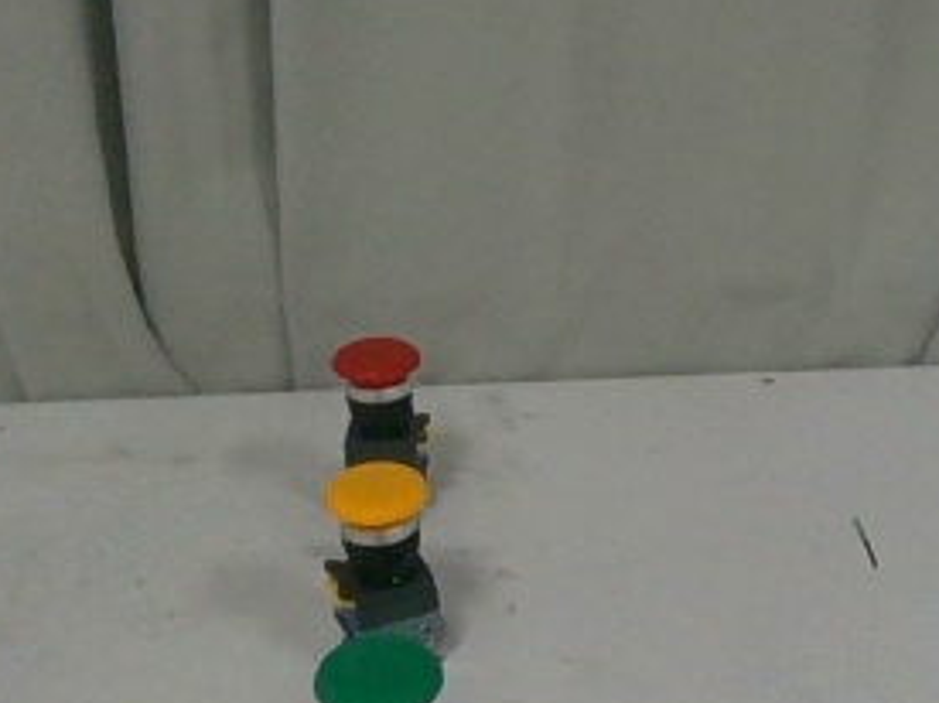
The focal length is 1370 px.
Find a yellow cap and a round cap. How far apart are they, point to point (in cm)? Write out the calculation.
Yellow cap: at (377, 496), depth ≈ 48.8 cm
Round cap: at (377, 677), depth ≈ 40.2 cm
Difference in the image plane ≈ 5.2 cm
Depth difference = 48.8 − 40.2 = 8.6 cm
Straight-line distance = √(difference in the image plane² + depth difference²) = √(5.2² + 8.6²) = 10.0 cm
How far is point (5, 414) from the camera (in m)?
0.704
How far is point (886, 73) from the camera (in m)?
0.619
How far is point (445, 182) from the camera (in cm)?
63.7
